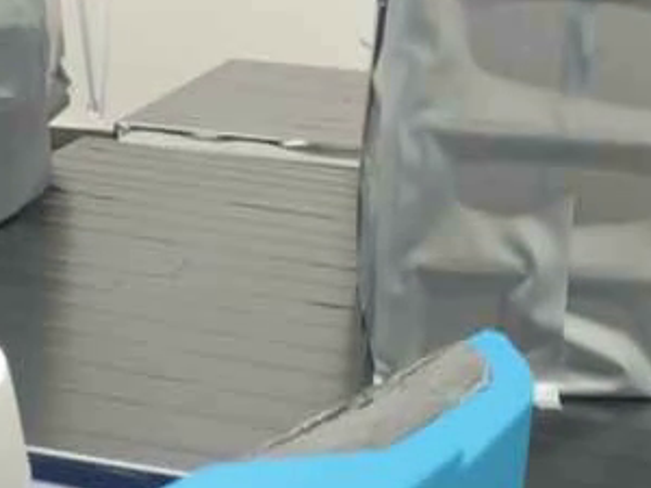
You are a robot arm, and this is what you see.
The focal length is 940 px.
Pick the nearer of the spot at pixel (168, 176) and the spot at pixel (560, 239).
The spot at pixel (560, 239)
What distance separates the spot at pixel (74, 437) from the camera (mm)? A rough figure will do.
225 mm
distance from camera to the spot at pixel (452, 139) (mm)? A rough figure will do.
229 mm
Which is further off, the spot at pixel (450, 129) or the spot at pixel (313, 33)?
The spot at pixel (313, 33)
